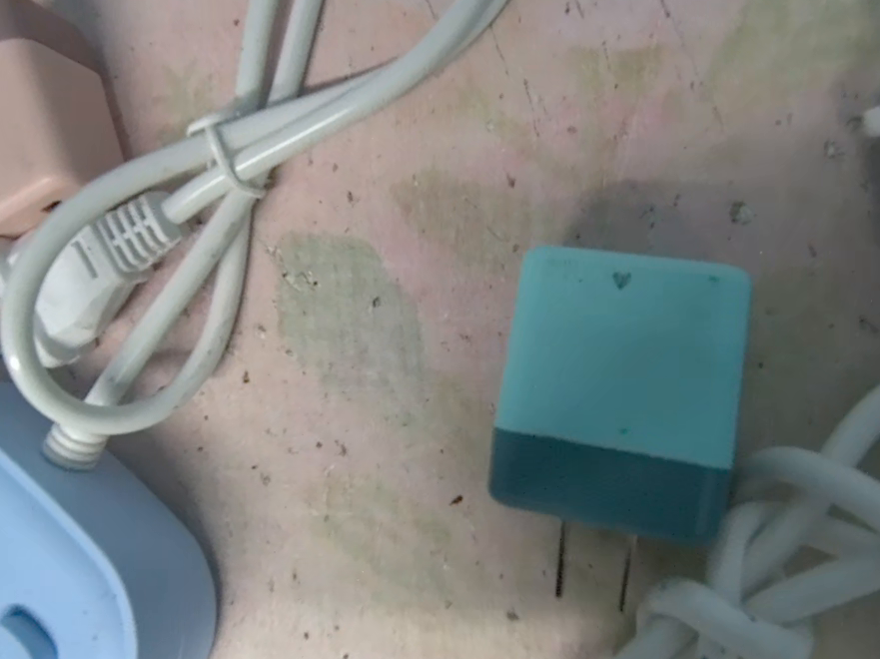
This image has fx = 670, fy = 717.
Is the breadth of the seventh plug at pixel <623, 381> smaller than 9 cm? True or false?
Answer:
true
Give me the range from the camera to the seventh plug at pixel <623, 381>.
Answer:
11.6 cm
